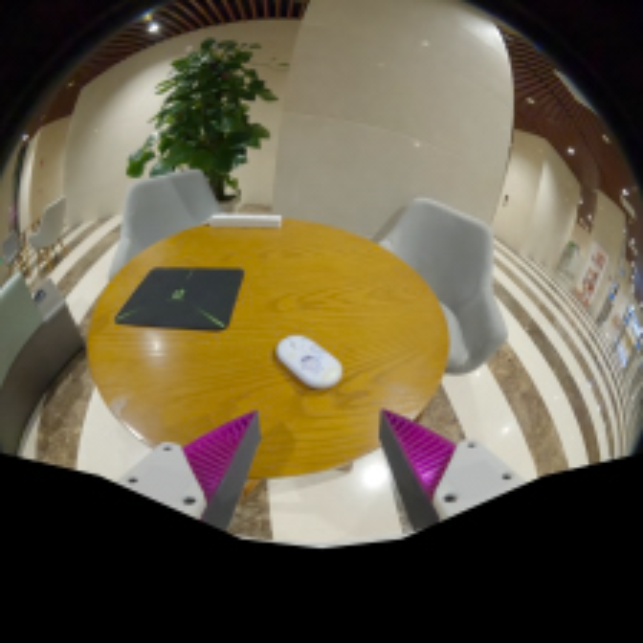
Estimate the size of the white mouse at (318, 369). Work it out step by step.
Physical size ~ 10.1 cm
Opposite edges: (283, 342), (338, 384)
Size in pixels = sqrt((338 - 283)**2 + (384 - 342)**2) = 69 px
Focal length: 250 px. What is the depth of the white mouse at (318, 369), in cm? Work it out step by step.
Depth = focal length * physical size / size in pixels = 250 * 10.1 / 69 = 36.6 cm
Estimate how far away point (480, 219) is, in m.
1.344
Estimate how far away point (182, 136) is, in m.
1.158
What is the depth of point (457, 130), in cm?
93.4
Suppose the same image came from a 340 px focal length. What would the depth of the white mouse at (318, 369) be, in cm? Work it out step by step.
Depth = focal length * physical size / size in pixels = 340 * 10.1 / 69 = 49.8 cm
